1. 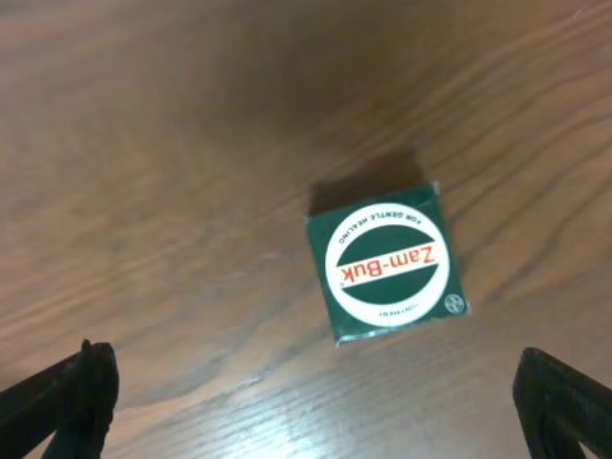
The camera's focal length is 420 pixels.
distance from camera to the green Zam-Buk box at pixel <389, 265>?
0.185 m

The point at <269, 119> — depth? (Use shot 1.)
0.217 m

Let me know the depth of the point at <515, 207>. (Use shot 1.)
0.207 m

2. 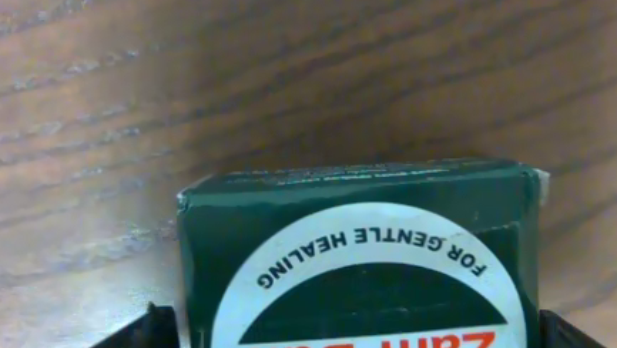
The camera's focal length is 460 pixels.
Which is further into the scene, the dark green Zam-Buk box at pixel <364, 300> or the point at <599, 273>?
the point at <599, 273>

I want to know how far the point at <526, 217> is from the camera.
0.075 m

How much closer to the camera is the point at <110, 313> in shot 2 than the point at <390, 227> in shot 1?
0.076 m

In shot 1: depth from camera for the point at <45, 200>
0.226 m

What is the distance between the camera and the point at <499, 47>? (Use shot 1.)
0.207 m

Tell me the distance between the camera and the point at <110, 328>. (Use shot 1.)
0.223 m

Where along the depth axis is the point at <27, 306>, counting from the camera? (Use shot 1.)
0.227 m

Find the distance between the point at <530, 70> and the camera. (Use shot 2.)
0.097 m

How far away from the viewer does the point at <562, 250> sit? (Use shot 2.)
0.102 m

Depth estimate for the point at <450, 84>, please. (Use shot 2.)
0.098 m

